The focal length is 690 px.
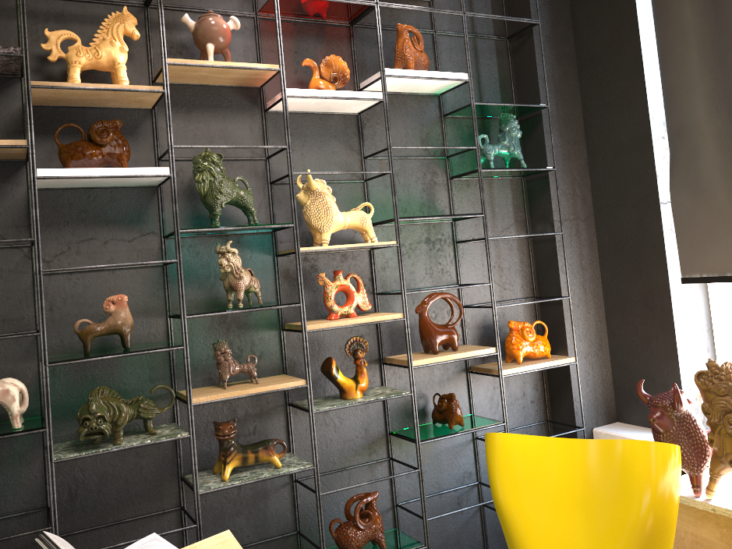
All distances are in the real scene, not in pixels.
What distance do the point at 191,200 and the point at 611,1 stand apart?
2.41m

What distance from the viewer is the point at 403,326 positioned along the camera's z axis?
3.45 metres

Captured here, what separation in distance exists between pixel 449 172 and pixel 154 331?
66.5 inches

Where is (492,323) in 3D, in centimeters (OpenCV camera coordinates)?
(67, 26, 370)

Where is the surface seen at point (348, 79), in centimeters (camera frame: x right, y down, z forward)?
(-8, -92, 320)

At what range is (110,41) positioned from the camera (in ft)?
8.75

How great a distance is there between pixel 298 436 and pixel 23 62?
191cm

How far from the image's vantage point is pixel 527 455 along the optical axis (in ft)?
7.97

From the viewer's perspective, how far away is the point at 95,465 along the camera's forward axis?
2773mm

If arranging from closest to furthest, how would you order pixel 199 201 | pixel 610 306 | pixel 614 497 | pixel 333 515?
pixel 614 497 < pixel 199 201 < pixel 333 515 < pixel 610 306

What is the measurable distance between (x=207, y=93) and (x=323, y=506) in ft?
6.37

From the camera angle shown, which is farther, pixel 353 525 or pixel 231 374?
pixel 353 525

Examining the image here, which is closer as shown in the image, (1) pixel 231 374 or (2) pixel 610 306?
(1) pixel 231 374

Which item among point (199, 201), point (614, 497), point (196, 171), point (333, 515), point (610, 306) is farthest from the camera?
point (610, 306)

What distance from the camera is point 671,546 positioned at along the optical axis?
2267 millimetres

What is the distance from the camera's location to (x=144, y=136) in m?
2.90

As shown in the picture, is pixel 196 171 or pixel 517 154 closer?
pixel 196 171

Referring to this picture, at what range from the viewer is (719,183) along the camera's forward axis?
10.3 ft

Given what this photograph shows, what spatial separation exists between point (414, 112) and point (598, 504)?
6.78ft

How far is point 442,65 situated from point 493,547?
8.26 ft

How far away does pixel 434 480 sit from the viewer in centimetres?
350

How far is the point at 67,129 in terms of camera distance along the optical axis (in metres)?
2.75

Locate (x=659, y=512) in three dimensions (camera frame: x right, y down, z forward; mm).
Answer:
(905, 731, 2191)
